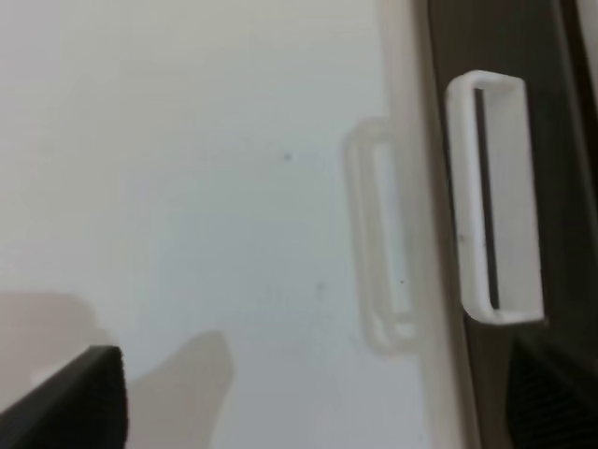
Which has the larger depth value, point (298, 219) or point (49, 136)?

point (298, 219)

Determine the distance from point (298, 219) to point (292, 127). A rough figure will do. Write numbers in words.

four centimetres

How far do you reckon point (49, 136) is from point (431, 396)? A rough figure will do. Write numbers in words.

twenty-one centimetres

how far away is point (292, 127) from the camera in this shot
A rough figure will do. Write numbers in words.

twenty-seven centimetres

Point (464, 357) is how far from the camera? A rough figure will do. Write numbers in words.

thirty centimetres

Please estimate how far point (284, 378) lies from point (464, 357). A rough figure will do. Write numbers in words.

eleven centimetres

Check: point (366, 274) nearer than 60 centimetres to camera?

yes

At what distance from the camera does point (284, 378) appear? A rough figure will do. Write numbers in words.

twenty-five centimetres

